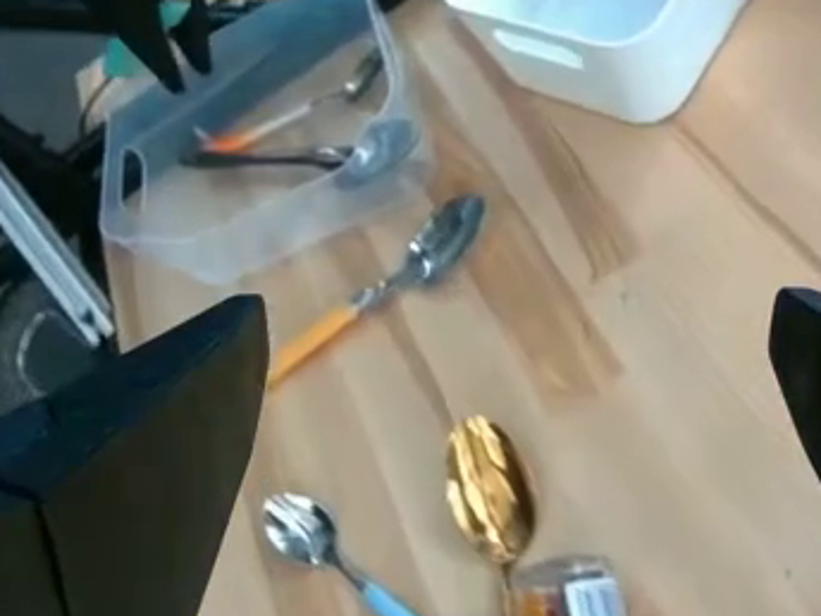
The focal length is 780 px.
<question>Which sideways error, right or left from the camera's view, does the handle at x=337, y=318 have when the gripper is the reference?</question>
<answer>Left.</answer>
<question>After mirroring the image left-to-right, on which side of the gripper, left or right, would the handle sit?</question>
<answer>Right.</answer>
